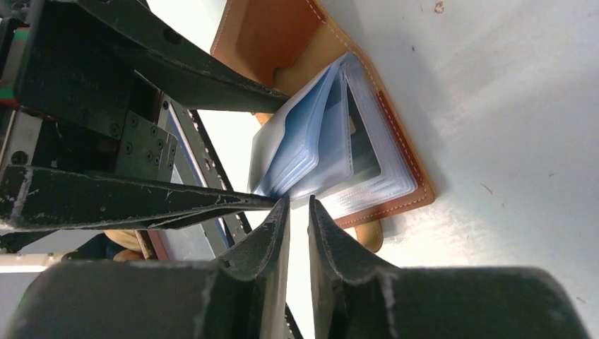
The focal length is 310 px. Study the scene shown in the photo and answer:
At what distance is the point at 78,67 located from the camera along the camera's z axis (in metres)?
0.126

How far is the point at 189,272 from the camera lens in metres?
0.033

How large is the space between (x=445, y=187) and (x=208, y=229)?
0.330m

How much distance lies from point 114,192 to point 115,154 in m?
0.036

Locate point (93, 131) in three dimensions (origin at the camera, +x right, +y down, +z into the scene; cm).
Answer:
(-9.4, -1.7, 13.6)

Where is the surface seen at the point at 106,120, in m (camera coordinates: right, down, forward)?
(-0.092, -0.023, 0.142)

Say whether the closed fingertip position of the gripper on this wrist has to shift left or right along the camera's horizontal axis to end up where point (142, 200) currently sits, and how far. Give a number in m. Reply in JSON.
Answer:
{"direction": "left", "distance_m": 0.068}

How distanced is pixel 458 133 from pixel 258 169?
0.338ft

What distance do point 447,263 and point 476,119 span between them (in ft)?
0.233

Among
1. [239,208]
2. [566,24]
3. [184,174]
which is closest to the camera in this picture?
[566,24]

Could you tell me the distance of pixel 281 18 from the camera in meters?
0.167

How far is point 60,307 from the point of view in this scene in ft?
0.099

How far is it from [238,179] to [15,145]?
0.639 feet

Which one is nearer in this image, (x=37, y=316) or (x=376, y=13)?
(x=37, y=316)

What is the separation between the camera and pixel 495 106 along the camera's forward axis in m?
0.112

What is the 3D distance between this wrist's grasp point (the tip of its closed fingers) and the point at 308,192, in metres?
0.007

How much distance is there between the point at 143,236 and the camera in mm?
662

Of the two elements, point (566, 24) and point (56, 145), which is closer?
point (566, 24)

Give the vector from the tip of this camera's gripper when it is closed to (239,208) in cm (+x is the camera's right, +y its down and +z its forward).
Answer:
(-3.4, 0.5, 2.5)

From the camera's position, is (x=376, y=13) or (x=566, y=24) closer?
(x=566, y=24)

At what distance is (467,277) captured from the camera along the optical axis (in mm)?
32

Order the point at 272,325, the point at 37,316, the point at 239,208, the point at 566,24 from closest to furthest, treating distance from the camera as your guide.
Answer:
the point at 37,316
the point at 272,325
the point at 566,24
the point at 239,208

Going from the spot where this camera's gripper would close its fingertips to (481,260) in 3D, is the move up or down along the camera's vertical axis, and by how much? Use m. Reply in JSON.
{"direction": "down", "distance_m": 0.024}

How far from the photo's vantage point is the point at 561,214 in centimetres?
10.7

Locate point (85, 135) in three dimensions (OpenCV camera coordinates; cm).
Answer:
(-10.1, -1.6, 14.1)

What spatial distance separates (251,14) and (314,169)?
9.7 cm

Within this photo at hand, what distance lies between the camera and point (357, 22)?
5.74 inches
